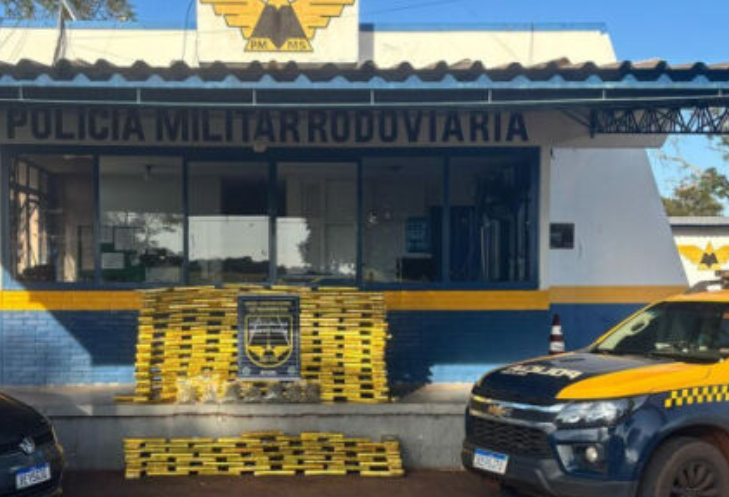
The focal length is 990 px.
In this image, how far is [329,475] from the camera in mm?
9846

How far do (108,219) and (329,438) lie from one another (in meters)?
4.65

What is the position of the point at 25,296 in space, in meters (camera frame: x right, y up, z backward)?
(-4.31, -0.61, -12.37)

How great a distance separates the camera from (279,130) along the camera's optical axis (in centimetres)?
1279

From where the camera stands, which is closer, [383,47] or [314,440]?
[314,440]

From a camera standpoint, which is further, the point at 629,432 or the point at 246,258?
the point at 246,258

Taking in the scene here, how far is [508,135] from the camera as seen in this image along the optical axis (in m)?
13.2

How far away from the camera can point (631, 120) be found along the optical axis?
1249 cm

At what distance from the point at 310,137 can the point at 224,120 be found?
1.12 m

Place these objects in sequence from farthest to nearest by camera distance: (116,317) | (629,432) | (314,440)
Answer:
(116,317) → (314,440) → (629,432)

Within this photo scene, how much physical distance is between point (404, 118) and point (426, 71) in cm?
532

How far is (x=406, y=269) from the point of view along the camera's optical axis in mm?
13187

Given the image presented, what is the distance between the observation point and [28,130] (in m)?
12.3

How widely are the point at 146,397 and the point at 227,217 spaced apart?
133 inches

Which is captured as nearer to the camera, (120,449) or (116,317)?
(120,449)

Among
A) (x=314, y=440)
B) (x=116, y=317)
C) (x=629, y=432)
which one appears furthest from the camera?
(x=116, y=317)

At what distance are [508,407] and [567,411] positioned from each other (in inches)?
22.6

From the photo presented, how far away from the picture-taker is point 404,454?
10267mm

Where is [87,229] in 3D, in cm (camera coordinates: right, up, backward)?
(-358, 25, -1268)

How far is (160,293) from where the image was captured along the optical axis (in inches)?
413

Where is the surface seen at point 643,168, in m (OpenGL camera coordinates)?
(4.18, 1.18, -15.34)

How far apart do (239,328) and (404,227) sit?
3599mm

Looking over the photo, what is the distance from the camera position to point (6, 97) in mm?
8114
